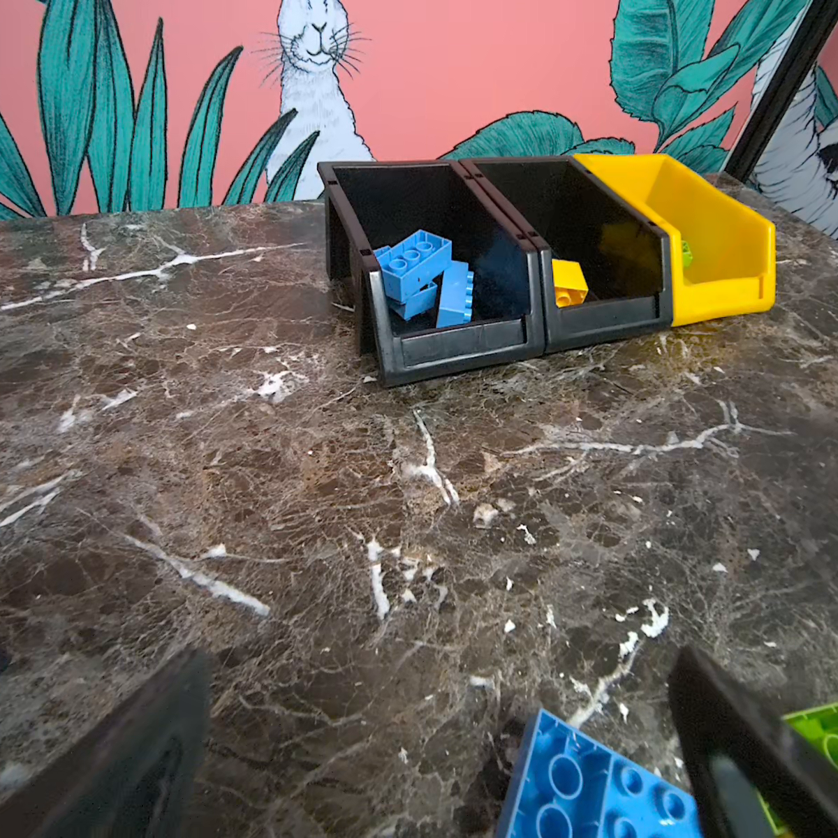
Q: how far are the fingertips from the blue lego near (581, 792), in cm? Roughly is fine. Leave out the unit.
13
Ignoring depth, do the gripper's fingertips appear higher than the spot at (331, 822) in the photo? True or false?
true
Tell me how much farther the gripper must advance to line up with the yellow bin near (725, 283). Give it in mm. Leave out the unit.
332
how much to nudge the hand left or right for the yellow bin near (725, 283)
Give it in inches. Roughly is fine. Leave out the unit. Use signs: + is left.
-10
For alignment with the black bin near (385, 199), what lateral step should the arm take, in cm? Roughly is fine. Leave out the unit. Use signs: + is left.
+4
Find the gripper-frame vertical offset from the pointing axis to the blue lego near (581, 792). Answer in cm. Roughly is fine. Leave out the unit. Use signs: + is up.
-12
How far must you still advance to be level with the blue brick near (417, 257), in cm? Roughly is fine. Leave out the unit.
31
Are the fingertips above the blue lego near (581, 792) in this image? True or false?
true
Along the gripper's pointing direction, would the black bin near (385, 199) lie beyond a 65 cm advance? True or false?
false
